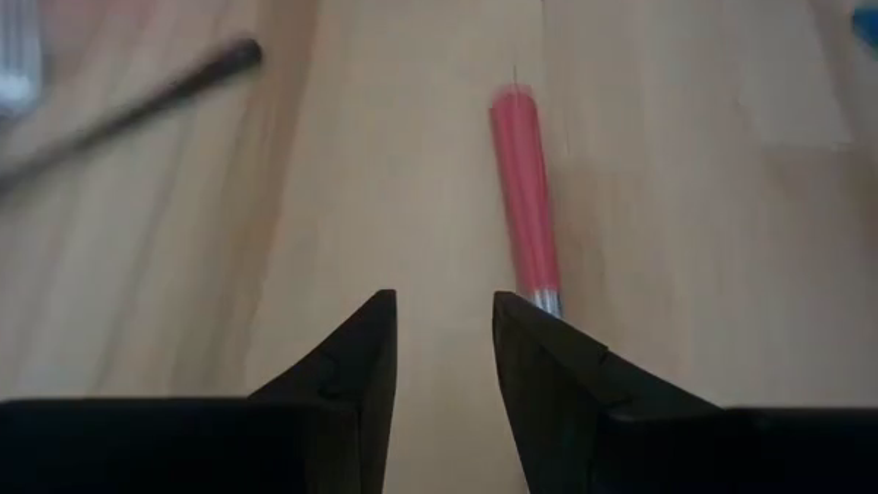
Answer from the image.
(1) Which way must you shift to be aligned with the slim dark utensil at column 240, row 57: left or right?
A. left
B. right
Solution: A
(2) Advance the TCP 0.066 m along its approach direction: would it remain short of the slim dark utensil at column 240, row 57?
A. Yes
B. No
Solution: A
